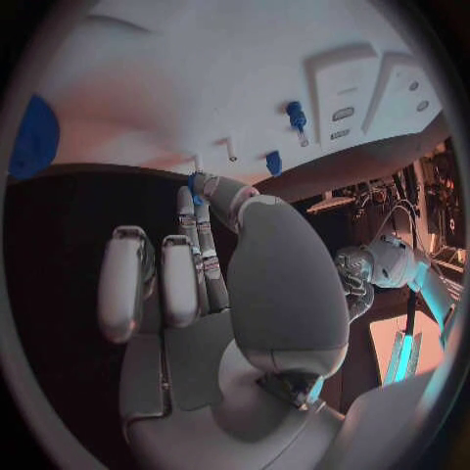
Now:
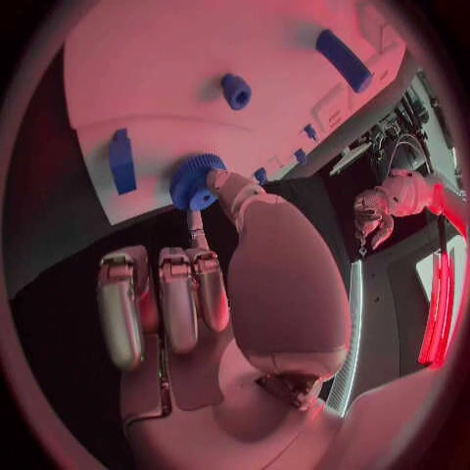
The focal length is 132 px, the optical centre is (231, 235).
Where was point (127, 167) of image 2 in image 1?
moved
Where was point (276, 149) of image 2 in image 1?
[226, 124]
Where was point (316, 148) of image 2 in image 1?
[301, 168]
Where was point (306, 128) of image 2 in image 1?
[291, 108]
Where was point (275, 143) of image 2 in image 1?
[221, 106]
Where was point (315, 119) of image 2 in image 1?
[311, 102]
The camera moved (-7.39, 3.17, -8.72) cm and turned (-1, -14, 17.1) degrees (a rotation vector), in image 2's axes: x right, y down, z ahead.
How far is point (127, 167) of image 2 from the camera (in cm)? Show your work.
Match in image 1: it moved, so can't triangulate
Depth ≈ 5.3 cm
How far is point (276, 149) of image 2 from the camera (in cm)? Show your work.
Match in image 1: (226, 124)
Lens distortion: too large to triangulate
Depth ≈ 18.4 cm
